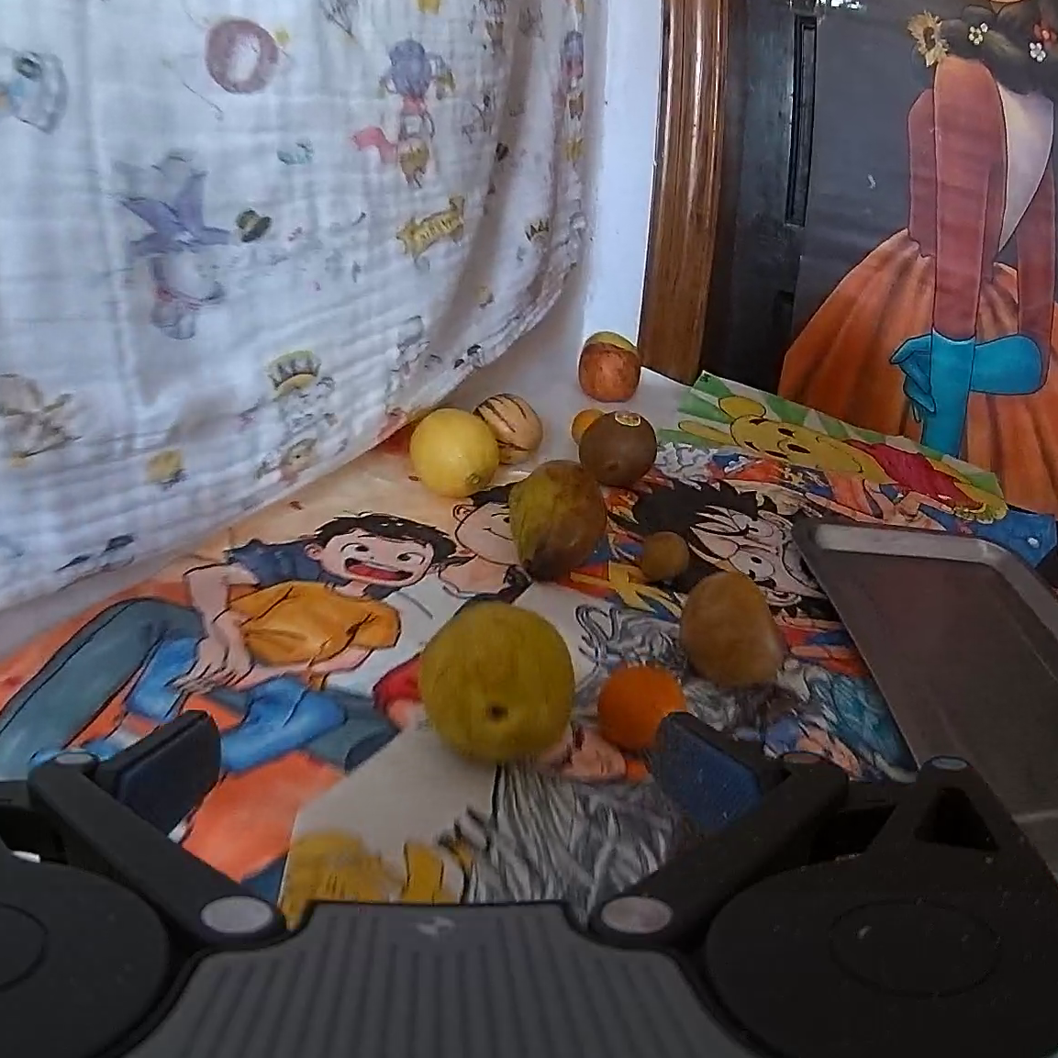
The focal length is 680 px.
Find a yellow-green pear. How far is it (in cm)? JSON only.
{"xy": [493, 682], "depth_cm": 20.5}
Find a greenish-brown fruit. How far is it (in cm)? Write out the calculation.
Location: (558, 517)
Edges: (542, 465), (574, 569)
Span in pixels = sqrt((574 - 542)^2 + (569 - 465)^2) = 109 px
True span: about 5.6 cm
Distance = focal length * true span / span in pixels = 680 * 5.6 / 109 = 34.9 cm
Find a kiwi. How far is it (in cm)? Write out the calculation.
Location: (618, 446)
Edges: (587, 427), (649, 469)
Span in pixels = sqrt((649 - 587)^2 + (469 - 427)^2) = 75 px
True span: about 5.2 cm
Distance = focal length * true span / span in pixels = 680 * 5.2 / 75 = 47.1 cm
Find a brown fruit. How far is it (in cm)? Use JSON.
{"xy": [729, 627], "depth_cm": 26.0}
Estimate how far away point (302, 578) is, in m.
0.33
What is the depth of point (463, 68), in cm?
32.9
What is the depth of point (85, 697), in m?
0.23
